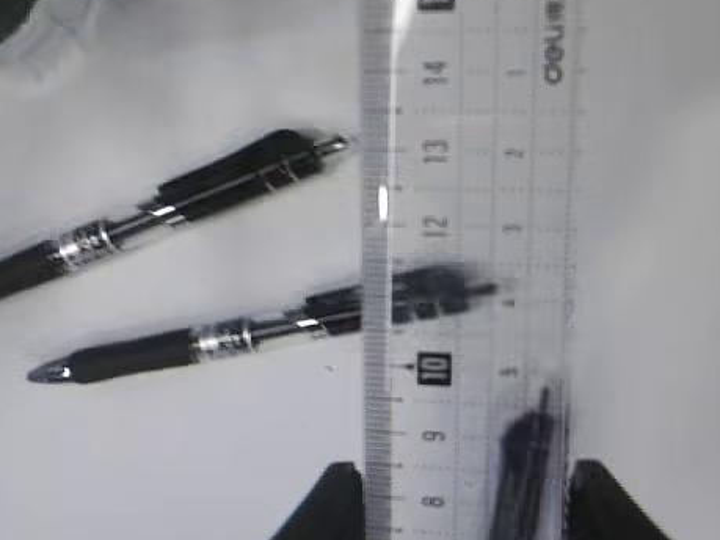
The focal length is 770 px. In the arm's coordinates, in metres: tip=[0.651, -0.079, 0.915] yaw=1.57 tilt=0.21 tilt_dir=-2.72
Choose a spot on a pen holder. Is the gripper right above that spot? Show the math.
Pen holder: at (27, 24)
Spot straight below the gripper: (461, 475)
Error right in the picture ≈ -0.121 m
Error up in the picture ≈ 0.081 m
Picture right, in the arm's axes = (cos(yaw), sin(yaw)) = (cos(1.57), sin(1.57)) = (0.001, 1.000)
Picture up, in the arm's axes = (-sin(yaw), cos(yaw)) = (-1.000, 0.001)
Move = error right × picture right + error up × picture up = -0.121 × (0.001, 1.000) + 0.081 × (-1.000, 0.001) = (-0.081, -0.121) m
Goal = tip + move = (0.651, -0.079) + (-0.081, -0.121) = (0.570, -0.200) m
Length of the move = √((-0.081)² + (-0.121)²) = 0.146 m
Lined up (within 0.02 m)? 0.146 ≥ 0.02, so no
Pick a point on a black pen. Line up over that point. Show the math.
Black pen: at (284, 157)
Spot straight below the gripper: (461, 475)
Error right in the picture ≈ -0.059 m
Error up in the picture ≈ 0.047 m
Picture right, in the arm's axes = (cos(yaw), sin(yaw)) = (cos(1.57), sin(1.57)) = (0.001, 1.000)
Picture up, in the arm's axes = (-sin(yaw), cos(yaw)) = (-1.000, 0.001)
Move = error right × picture right + error up × picture up = -0.059 × (0.001, 1.000) + 0.047 × (-1.000, 0.001) = (-0.047, -0.059) m
Goal = tip + move = (0.651, -0.079) + (-0.047, -0.059) = (0.604, -0.138) m
Length of the move = √((-0.047)² + (-0.059)²) = 0.075 m
Lined up before moving (within 0.02 m)? 0.075 ≥ 0.02, so no
